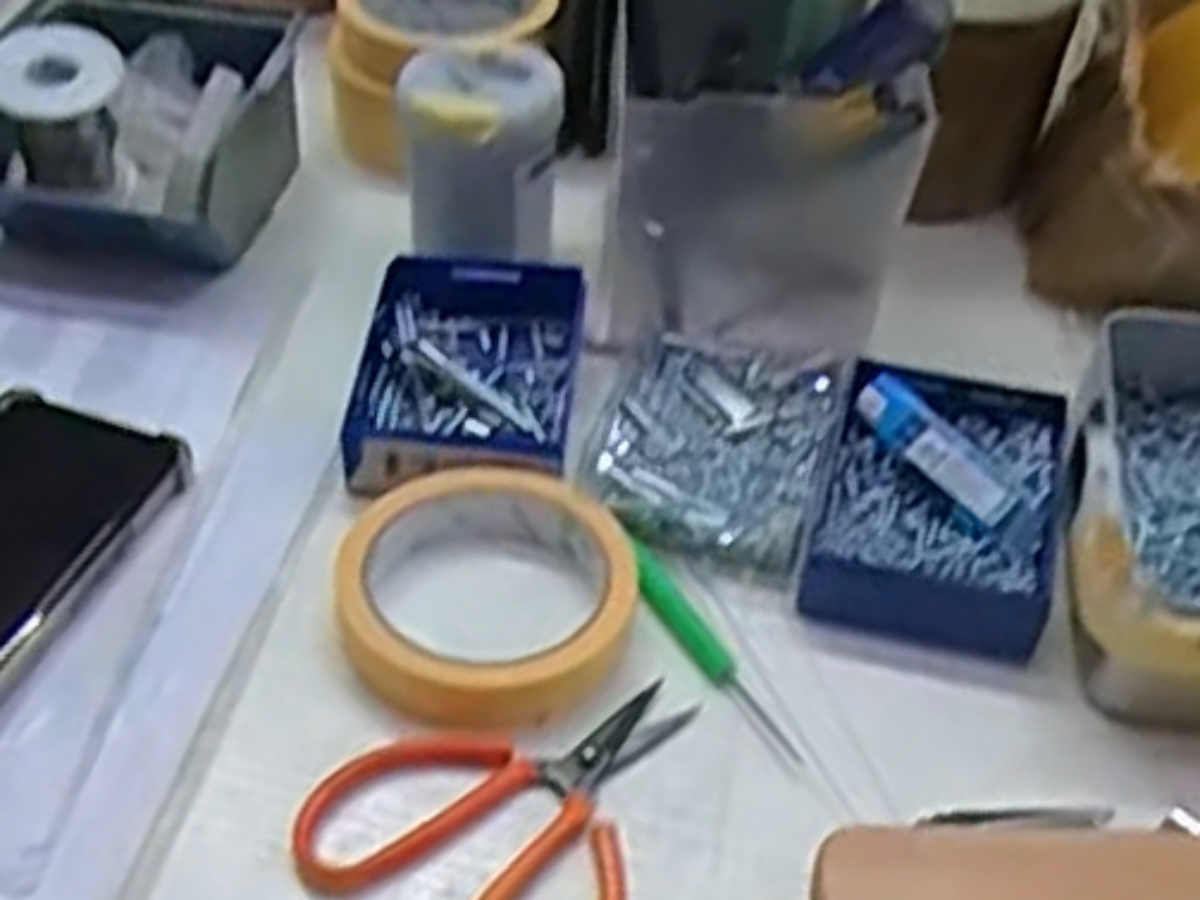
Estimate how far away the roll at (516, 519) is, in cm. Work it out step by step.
Opposite edges: (332, 598), (639, 598)
Actual size: about 9.9 cm
Apparent size = 639 - 332 = 307 px
Focal length: about 1580 px
Distance from the camera = focal length * actual size / apparent size = 1580 * 9.9 / 307 = 51.0 cm
